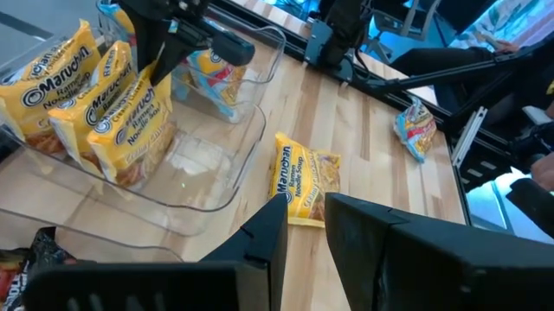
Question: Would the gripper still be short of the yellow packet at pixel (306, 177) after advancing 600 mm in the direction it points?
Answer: no

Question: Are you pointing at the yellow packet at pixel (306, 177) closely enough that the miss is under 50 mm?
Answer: no

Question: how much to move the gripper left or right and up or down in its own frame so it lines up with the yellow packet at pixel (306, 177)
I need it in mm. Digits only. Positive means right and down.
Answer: [31, 121]

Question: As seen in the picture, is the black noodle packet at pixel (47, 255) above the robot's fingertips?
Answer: no

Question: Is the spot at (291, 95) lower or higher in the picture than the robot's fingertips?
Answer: higher

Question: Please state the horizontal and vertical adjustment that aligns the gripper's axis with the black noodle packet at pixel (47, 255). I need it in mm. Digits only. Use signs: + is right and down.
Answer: [-191, 89]

